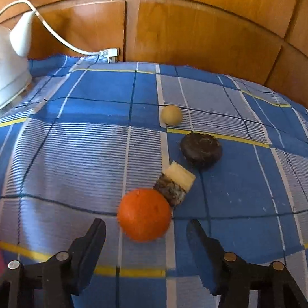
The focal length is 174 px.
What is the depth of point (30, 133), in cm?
16.5
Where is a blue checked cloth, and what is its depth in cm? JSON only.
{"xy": [90, 155], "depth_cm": 16.9}
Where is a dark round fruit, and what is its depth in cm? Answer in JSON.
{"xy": [201, 150], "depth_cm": 16.5}
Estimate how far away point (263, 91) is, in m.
0.322
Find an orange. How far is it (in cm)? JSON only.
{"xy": [144, 215], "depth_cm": 11.1}
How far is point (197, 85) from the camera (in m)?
0.275
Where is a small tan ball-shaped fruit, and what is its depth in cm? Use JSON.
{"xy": [171, 115], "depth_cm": 19.6}
